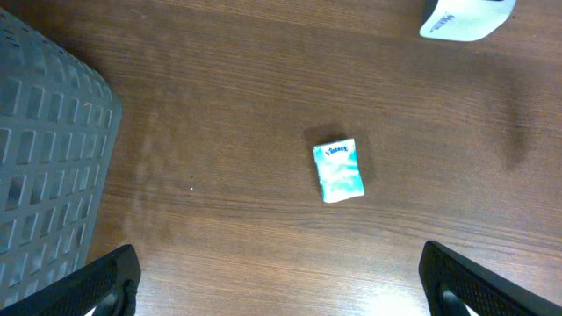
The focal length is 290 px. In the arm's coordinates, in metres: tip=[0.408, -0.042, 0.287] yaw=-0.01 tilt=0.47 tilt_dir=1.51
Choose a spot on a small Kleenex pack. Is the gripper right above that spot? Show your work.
Small Kleenex pack: at (338, 171)
Where the gripper would land: (276, 186)
Error right in the picture ≈ 0.078 m
Error up in the picture ≈ 0.022 m
Picture right, in the arm's axes = (cos(yaw), sin(yaw)) = (cos(-0.01), sin(-0.01)) = (1.000, -0.010)
Picture up, in the arm's axes = (-sin(yaw), cos(yaw)) = (0.010, 1.000)
Move = error right * picture right + error up * picture up = 0.078 * (1.000, -0.010) + 0.022 * (0.010, 1.000) = (0.078, 0.021) m
New position = tip + move = (0.408, -0.042) + (0.078, 0.021) = (0.486, -0.021) m
Distance to move = sqrt(0.078^2 + 0.021^2) = 0.081 m
Lined up (within 0.02 m)? 0.081 >= 0.02, so no
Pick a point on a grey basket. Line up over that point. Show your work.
Grey basket: at (44, 149)
Where the gripper would land: (276, 186)
Error right in the picture ≈ -0.199 m
Error up in the picture ≈ 0.042 m
Picture right, in the arm's axes = (cos(yaw), sin(yaw)) = (cos(-0.01), sin(-0.01)) = (1.000, -0.010)
Picture up, in the arm's axes = (-sin(yaw), cos(yaw)) = (0.010, 1.000)
Move = error right * picture right + error up * picture up = -0.199 * (1.000, -0.010) + 0.042 * (0.010, 1.000) = (-0.199, 0.044) m
New position = tip + move = (0.408, -0.042) + (-0.199, 0.044) = (0.209, 0.002) m
Distance to move = sqrt((-0.199)^2 + 0.044^2) = 0.204 m
Lined up already (within 0.02 m)? 0.204 >= 0.02, so no
